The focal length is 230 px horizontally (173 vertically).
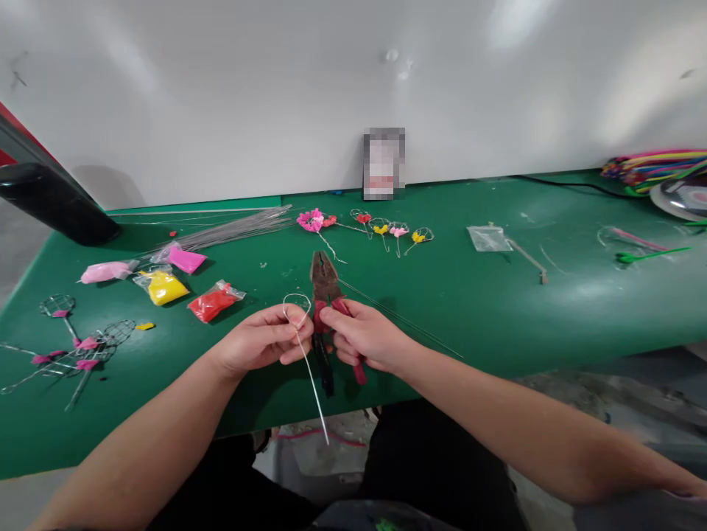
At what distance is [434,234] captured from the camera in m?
0.52

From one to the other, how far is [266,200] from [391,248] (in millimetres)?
315

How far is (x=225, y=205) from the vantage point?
1.580ft

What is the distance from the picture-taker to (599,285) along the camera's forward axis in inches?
20.37

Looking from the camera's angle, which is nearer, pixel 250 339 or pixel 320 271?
pixel 250 339

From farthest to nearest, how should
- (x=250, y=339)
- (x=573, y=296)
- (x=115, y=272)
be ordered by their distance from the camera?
(x=573, y=296), (x=115, y=272), (x=250, y=339)

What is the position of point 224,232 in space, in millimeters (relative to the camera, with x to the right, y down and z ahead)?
(-259, -90, 424)

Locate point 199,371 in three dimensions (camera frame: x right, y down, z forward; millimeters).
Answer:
(-152, 141, 201)

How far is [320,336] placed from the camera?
0.25 metres

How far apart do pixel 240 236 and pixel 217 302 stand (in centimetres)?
19.2

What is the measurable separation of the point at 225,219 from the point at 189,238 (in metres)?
0.09

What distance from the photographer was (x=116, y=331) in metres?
0.27

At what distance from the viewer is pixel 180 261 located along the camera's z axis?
0.34m

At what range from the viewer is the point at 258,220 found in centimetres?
46.3

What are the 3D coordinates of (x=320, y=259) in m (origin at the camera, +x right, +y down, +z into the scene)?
(-0.038, -0.009, 0.258)

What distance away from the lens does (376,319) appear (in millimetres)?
247

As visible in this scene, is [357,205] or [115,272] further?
[357,205]

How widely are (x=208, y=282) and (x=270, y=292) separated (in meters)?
0.11

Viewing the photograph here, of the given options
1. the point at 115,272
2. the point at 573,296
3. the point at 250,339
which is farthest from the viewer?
the point at 573,296

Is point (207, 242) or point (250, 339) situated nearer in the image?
point (250, 339)

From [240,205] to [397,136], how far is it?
0.36m

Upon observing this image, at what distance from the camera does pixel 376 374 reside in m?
0.30

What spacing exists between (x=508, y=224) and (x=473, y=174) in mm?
215
